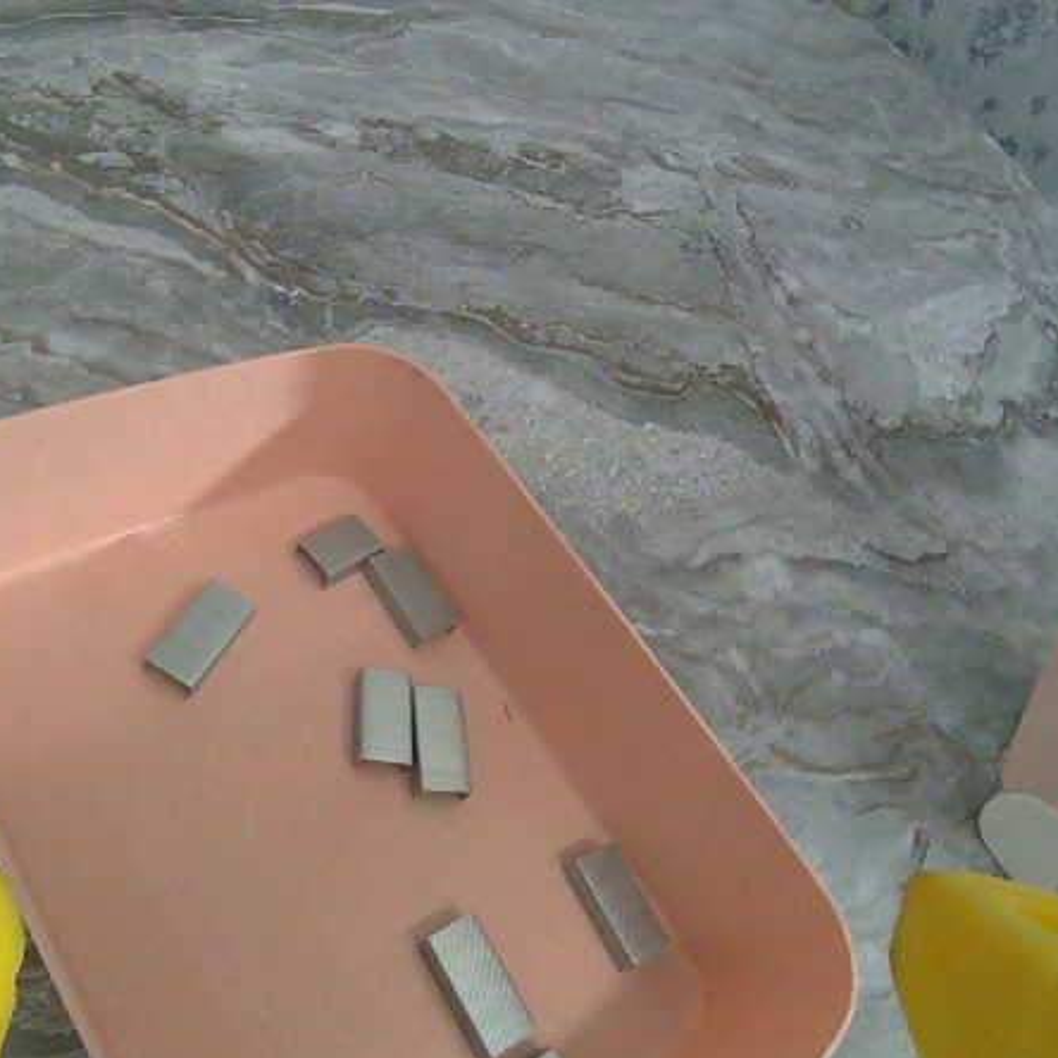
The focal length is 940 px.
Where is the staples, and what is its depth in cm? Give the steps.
Pixel: (437, 742)
Opposite edges: (442, 687), (442, 792)
Size in the image = 792 - 687 = 105 px
True size ≈ 2.5 cm
Distance from the camera = focal length · true size / size in the image = 940 · 2.5 / 105 = 22.4 cm
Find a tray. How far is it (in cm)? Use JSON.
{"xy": [220, 835], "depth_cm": 19.4}
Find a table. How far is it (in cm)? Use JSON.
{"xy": [387, 239], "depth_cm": 32.5}
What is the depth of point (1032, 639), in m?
0.331
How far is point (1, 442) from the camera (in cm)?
18.0
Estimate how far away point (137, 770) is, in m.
0.195
